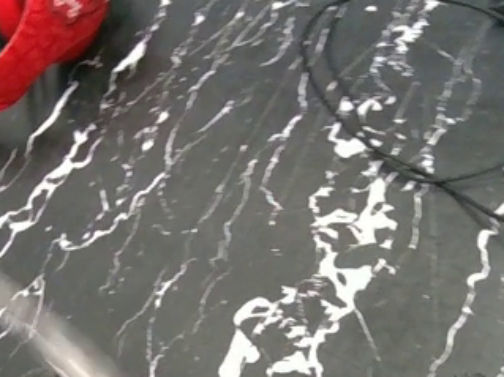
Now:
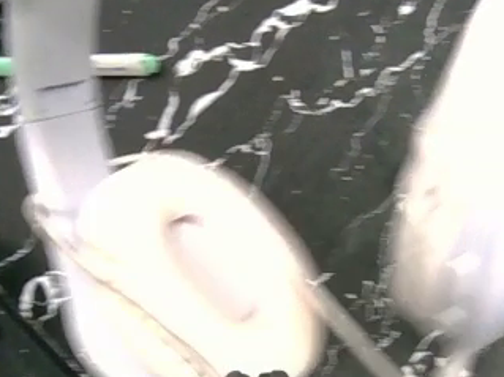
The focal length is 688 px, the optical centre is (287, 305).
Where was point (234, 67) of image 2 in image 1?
[13, 230]
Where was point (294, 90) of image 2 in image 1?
[62, 234]
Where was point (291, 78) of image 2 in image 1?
[59, 225]
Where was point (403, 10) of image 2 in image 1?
[145, 146]
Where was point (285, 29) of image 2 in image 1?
[52, 189]
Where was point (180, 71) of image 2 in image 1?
out of view
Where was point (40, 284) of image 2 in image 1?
out of view
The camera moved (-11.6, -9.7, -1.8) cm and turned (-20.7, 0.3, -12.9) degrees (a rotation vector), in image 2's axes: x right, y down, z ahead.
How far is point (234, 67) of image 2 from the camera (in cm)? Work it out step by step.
Same point in image 1: (13, 230)
Lens distortion: small
With the camera's turn undone = (13, 230) rotated by (20.7, -0.3, 12.9) degrees = (29, -115)
Shift in x = 29 - 234 = -205 px
Pixels from centre = 29 - 287 = -258 px
Depth = (focal length * move right - pixels from centre * move ahead) / shift = (688 * (-11.6) - (-258) * (-1.8)) / (-205) = (-7980.8 - 464.4) / (-205) = -8445.2 / (-205) = 41.2 cm
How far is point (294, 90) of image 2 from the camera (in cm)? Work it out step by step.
Same point in image 1: (62, 234)
Lens distortion: small
With the camera's turn undone = (62, 234) rotated by (20.7, -0.3, 12.9) degrees = (84, -96)
Shift in x = 84 - 294 = -210 px
Pixels from centre = 84 - 287 = -203 px
Depth = (focal length * move right - pixels from centre * move ahead) / shift = (688 * (-11.6) - (-203) * (-1.8)) / (-210) = (-7980.8 - 365.4) / (-210) = -8346.2 / (-210) = 39.7 cm
